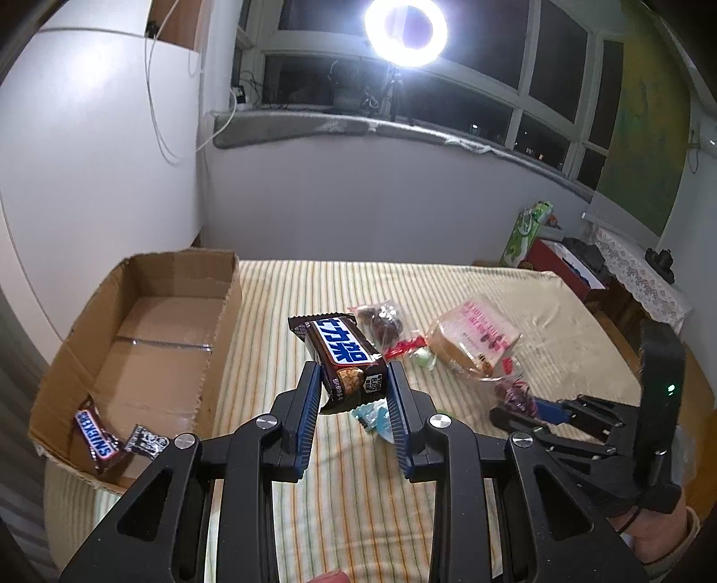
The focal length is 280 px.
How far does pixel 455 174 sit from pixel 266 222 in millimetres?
593

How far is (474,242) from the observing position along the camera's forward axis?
3.080 ft

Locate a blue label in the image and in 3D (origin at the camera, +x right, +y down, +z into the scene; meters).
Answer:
[342,354], at (-0.004, 0.024, 0.118)

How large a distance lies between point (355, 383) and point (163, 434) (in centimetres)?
18.9

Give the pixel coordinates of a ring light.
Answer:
(405,29)

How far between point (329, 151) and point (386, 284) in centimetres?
47.9

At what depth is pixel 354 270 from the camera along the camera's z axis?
38.5 centimetres

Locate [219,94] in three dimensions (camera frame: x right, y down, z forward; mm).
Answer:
(-407, -619, 596)

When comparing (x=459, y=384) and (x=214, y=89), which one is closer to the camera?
(x=459, y=384)

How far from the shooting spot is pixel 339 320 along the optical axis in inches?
5.84

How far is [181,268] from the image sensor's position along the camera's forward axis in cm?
27.8

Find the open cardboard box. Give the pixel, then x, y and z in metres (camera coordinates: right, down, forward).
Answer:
(148, 358), at (-0.208, 0.062, 0.220)

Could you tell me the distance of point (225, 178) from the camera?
649 mm

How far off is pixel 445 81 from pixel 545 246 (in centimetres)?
107.9

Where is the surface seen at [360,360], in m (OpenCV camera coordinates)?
(0.003, 0.026, 0.112)

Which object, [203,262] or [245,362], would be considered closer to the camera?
[245,362]

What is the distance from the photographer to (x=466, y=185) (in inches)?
30.68

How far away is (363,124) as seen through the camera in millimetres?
621

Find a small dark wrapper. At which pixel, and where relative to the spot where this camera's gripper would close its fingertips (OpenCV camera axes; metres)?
(146,441), offset (-0.162, 0.077, 0.018)

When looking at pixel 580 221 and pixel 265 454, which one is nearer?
pixel 265 454

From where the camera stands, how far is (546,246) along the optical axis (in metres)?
0.776
